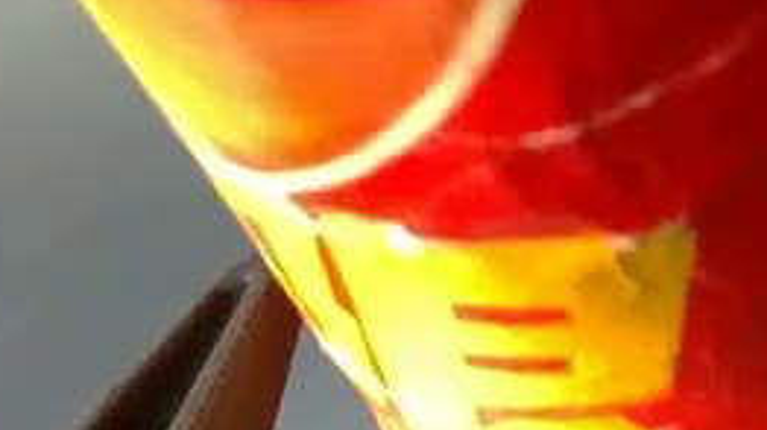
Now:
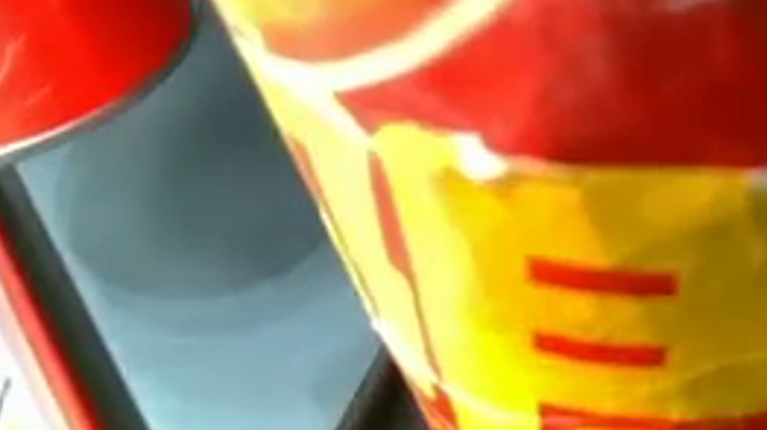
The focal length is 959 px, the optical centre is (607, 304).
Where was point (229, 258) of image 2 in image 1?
out of view
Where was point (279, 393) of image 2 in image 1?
out of view
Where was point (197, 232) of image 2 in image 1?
out of view
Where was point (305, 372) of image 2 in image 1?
out of view
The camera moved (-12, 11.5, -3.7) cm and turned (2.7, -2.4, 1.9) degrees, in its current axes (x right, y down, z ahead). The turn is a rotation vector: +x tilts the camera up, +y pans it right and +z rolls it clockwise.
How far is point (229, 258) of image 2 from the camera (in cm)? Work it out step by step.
Same point in image 1: out of view, so can't triangulate
Depth by eye ~ 20.0 cm
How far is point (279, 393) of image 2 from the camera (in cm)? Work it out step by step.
Same point in image 1: out of view, so can't triangulate
Depth by eye ~ 18.4 cm
